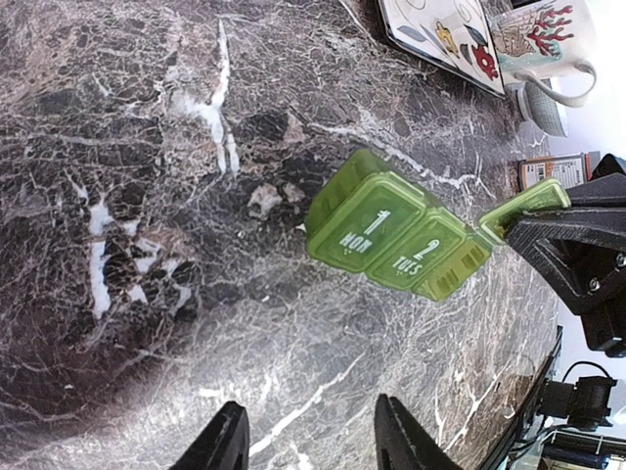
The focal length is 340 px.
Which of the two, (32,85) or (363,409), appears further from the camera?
(363,409)

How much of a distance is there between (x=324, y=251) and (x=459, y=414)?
0.24 m

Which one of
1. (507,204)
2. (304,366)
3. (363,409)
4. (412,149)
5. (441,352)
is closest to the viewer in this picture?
(507,204)

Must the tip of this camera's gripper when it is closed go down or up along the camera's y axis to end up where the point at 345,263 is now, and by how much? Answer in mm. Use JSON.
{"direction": "up", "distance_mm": 44}

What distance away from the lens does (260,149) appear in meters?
0.14

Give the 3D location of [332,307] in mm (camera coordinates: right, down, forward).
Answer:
(13, 35, 160)

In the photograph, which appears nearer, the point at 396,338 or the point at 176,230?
the point at 176,230

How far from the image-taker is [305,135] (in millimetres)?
152

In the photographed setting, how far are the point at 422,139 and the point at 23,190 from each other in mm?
220

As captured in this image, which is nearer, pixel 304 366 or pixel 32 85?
pixel 32 85

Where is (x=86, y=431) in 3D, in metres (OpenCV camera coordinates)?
(-0.079, 0.071, 0.089)

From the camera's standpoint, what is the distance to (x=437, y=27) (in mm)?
224

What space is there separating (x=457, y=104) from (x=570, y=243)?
16.3cm

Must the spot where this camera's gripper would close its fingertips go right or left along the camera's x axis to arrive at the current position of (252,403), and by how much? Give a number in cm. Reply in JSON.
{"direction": "left", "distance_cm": 2.5}

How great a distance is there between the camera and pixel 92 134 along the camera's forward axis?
0.316 feet

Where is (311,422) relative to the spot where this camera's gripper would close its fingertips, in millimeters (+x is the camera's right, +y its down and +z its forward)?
(1, 39, 59)

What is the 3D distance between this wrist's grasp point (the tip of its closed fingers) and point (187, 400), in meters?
0.05

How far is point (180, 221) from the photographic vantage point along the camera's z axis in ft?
0.38

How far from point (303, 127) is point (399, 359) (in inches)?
5.74

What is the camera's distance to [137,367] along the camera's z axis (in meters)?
0.10

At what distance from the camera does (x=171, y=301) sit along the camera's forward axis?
0.373 ft

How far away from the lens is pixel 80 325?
9.3cm

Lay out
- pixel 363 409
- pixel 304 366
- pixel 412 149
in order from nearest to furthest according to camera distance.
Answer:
pixel 304 366 < pixel 363 409 < pixel 412 149

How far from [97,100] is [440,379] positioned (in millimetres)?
269

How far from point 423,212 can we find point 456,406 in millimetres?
223

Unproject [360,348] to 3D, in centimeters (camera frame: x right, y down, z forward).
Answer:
(3.0, 6.0, 17.1)

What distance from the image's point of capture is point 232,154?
0.425ft
